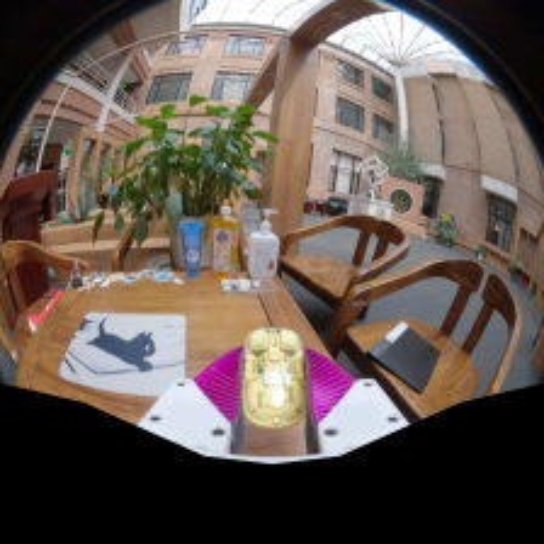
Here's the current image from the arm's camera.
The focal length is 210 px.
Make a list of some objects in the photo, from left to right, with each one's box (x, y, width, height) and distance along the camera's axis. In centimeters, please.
- cat mouse pad: [61, 313, 126, 83]; 27.5 cm
- wooden chair: [112, 221, 136, 51]; 78.7 cm
- blue tube: [180, 221, 24, 58]; 54.4 cm
- orange soap bottle: [209, 202, 31, 77]; 54.7 cm
- white pump bottle: [248, 209, 31, 70]; 60.3 cm
- wooden chair: [279, 216, 131, 92]; 108.4 cm
- white sculpture: [359, 155, 30, 47]; 514.3 cm
- black folder: [369, 323, 71, 70]; 56.4 cm
- green potted plant: [437, 211, 20, 37]; 512.2 cm

